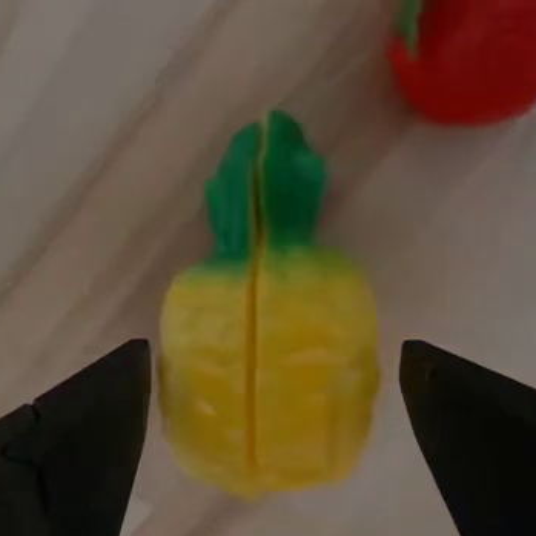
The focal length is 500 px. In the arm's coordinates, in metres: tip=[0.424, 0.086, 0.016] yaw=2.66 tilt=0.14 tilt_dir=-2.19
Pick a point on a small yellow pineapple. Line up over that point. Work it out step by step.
Small yellow pineapple: pixel (268, 317)
Going straight down, the gripper lands at: (278, 367)
Error right in the picture ≈ -0.004 m
Error up in the picture ≈ 0.016 m
Picture right, in the arm's axes = (cos(yaw), sin(yaw)) = (cos(2.66), sin(2.66)) = (-0.886, 0.463)
Picture up, in the arm's axes = (-sin(yaw), cos(yaw)) = (-0.463, -0.886)
Move = error right * picture right + error up * picture up = -0.004 * (-0.886, 0.463) + 0.016 * (-0.463, -0.886) = (-0.004, -0.016) m
New position = tip + move = (0.424, 0.086) + (-0.004, -0.016) = (0.420, 0.070) m
Length of the move = sqrt((-0.004)^2 + (-0.016)^2) = 0.016 m
Lined up before the move (within 0.02 m)? 0.016 < 0.02, so yes
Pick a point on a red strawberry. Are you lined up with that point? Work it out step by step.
Red strawberry: pixel (483, 54)
Going straight down, the gripper lands at: (278, 367)
Error right in the picture ≈ 0.036 m
Error up in the picture ≈ 0.063 m
Picture right, in the arm's axes = (cos(yaw), sin(yaw)) = (cos(2.66), sin(2.66)) = (-0.886, 0.463)
Picture up, in the arm's axes = (-sin(yaw), cos(yaw)) = (-0.463, -0.886)
Move = error right * picture right + error up * picture up = 0.036 * (-0.886, 0.463) + 0.063 * (-0.463, -0.886) = (-0.061, -0.039) m
New position = tip + move = (0.424, 0.086) + (-0.061, -0.039) = (0.363, 0.047) m
Length of the move = sqrt((-0.061)^2 + (-0.039)^2) = 0.072 m
Lined up (within 0.02 m)? 0.072 >= 0.02, so no
